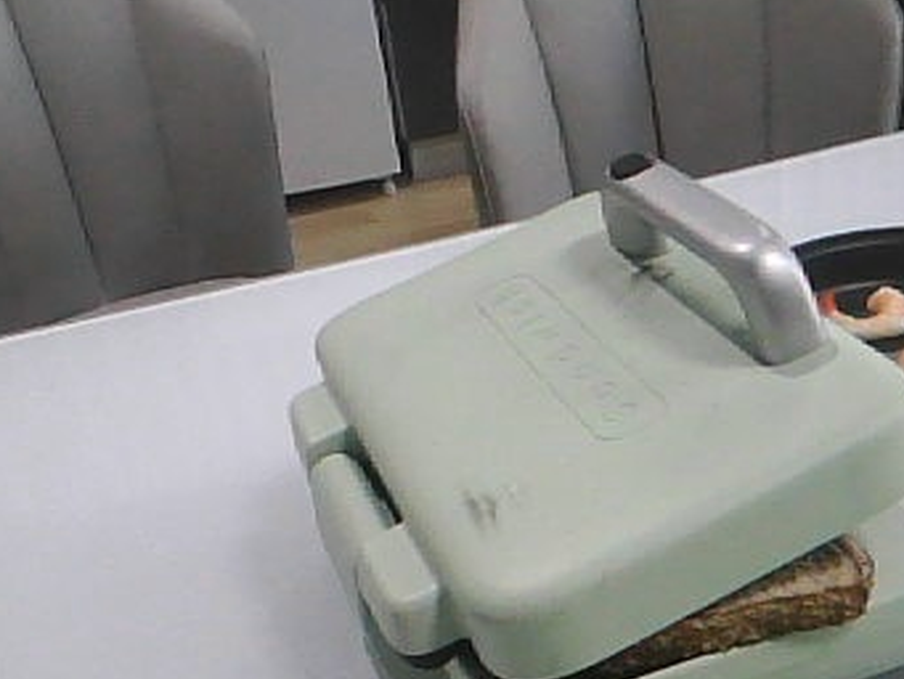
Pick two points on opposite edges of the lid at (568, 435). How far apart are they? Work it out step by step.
True span ≈ 17.8 cm
Edges: (351, 553), (813, 304)
Span in the image = √((813 − 351)² + (553 − 304)²) = 525 px
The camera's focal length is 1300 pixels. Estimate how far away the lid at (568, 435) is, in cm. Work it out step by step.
Distance from the camera = focal length × true span / span in the image = 1300 × 17.8 / 525 = 44.1 cm
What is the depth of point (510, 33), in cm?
132.9
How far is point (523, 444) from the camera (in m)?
0.449
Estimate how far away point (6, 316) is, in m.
1.619
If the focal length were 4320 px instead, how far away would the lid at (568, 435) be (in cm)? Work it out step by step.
Distance from the camera = focal length × true span / span in the image = 4320 × 17.8 / 525 = 146.5 cm
